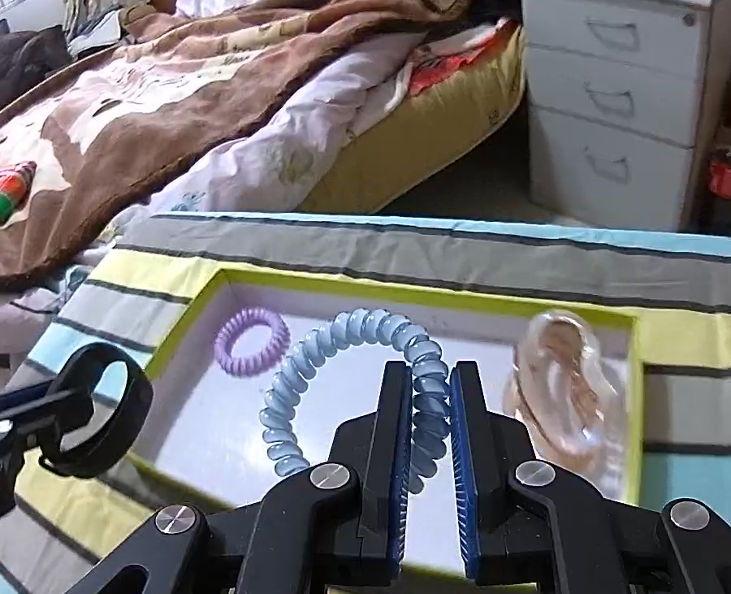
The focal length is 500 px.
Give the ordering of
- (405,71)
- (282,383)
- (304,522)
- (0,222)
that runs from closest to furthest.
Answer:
(304,522) → (282,383) → (0,222) → (405,71)

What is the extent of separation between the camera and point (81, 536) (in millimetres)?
251

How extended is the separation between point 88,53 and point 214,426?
248.9cm

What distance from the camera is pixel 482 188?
4.065ft

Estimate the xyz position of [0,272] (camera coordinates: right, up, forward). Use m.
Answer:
(-0.514, 0.020, 0.562)

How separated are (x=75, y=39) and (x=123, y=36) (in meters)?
0.283

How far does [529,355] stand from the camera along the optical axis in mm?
243

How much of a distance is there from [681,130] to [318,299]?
815 mm

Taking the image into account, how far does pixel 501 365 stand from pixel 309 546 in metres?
0.231

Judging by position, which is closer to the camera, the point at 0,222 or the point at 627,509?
the point at 627,509

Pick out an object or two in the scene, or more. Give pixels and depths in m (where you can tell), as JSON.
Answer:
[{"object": "tray", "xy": [635, 414], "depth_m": 0.206}, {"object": "light blue spiral hair tie", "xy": [337, 340]}]

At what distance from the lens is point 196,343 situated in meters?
0.334

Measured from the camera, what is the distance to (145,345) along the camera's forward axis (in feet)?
1.181

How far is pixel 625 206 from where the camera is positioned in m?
0.975

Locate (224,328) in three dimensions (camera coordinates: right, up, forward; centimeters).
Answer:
(-9.9, -2.3, 34.0)

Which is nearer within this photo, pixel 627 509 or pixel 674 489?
pixel 627 509

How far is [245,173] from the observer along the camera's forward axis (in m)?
0.661

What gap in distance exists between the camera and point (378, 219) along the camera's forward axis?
40.7 centimetres
